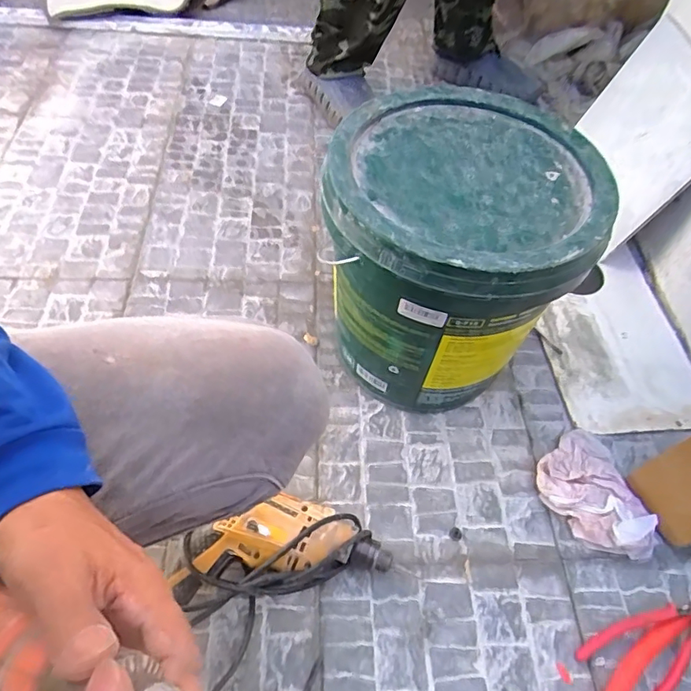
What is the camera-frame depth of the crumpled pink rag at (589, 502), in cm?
66.9
